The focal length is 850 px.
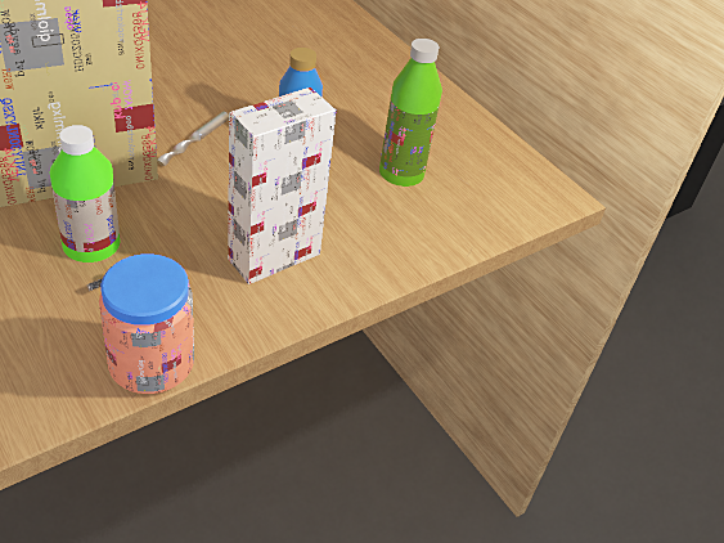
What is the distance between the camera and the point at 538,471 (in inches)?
61.53

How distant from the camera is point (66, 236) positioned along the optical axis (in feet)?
2.816

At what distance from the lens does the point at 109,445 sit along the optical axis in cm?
168.1

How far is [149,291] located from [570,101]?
0.706m

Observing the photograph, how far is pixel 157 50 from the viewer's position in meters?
1.172

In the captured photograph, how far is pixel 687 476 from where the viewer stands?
70.47 inches

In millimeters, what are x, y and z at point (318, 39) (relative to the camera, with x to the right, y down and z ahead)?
(-64, -342, 1240)

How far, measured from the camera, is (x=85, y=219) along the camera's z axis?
0.836 m

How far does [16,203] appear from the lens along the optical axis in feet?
3.034

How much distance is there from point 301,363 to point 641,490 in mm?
744

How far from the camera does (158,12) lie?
124.5cm

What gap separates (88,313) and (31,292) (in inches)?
2.52

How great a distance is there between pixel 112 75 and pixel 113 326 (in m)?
0.294

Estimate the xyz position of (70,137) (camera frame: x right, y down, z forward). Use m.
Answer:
(-0.276, -0.127, 0.794)

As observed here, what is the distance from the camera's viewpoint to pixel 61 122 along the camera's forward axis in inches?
34.52

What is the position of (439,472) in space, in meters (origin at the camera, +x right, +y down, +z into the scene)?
(0.154, 0.401, 1.727)

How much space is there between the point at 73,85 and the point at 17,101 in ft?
0.187

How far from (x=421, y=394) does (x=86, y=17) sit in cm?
120.9
